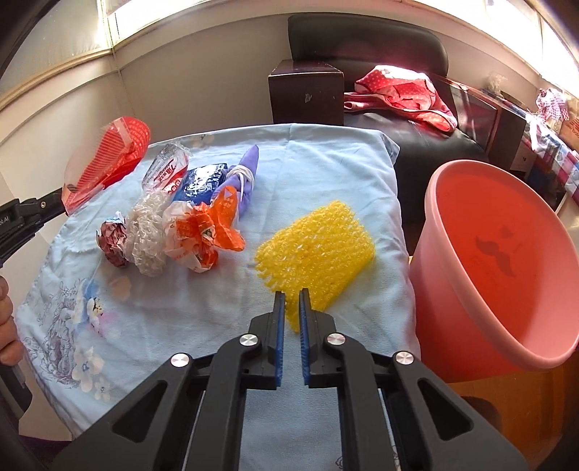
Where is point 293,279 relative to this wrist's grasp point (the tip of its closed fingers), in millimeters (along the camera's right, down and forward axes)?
(1, -12, 4)

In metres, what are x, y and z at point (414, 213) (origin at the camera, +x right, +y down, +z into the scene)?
(0.424, -0.088, 0.677)

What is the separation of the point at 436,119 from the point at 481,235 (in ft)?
1.967

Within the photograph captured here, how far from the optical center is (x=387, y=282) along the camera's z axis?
13.8cm

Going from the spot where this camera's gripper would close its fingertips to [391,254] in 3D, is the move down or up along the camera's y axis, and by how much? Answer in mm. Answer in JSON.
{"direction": "up", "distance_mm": 25}

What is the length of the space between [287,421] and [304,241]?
0.113 m

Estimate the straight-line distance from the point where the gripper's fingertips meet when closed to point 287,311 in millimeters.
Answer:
8

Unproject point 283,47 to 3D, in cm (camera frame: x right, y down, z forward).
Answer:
(-3.3, -95.8, 81.1)

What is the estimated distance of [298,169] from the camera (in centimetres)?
25.0

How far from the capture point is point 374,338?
4.65 inches

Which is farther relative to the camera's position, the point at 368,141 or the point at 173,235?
the point at 368,141

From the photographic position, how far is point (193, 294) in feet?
0.518

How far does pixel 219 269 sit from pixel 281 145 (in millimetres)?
198

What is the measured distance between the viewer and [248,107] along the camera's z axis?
1.078m

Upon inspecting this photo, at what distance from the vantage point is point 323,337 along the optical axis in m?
0.083

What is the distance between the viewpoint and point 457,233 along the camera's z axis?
9.20 inches

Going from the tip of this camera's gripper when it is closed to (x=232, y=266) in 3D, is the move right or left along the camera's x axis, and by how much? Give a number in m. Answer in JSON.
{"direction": "left", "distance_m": 0.047}

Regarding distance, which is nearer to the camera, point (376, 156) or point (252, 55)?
point (376, 156)

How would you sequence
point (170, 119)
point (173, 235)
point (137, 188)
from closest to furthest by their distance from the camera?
point (173, 235) → point (137, 188) → point (170, 119)

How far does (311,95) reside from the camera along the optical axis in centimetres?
45.4

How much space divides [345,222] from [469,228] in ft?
0.705

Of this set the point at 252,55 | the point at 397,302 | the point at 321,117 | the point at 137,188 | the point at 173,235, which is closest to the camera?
the point at 397,302

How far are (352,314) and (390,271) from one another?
0.130 ft

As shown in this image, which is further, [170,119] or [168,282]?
[170,119]

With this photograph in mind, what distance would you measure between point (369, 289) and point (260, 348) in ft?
0.306

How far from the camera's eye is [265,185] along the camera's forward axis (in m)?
0.237

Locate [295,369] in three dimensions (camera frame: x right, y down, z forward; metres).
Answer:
(0.003, 0.077, 0.116)
